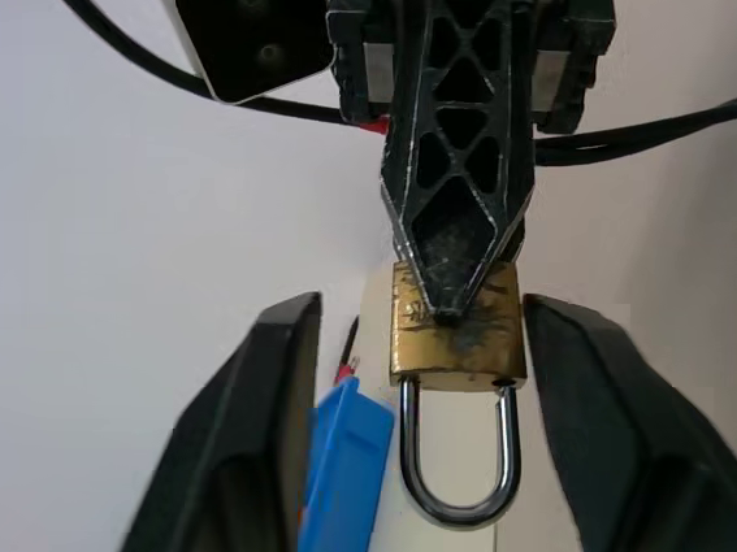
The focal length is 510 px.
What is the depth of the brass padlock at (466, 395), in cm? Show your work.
True span: about 2.2 cm
Endpoints: (400, 395), (514, 396)
Span in pixels = sqrt((514 - 400)^2 + (396 - 395)^2) = 114 px
Distance = focal length * true span / span in pixels = 510 * 2.2 / 114 = 9.8 cm
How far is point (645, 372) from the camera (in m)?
0.071
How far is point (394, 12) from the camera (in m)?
0.103
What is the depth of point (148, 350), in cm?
68.1
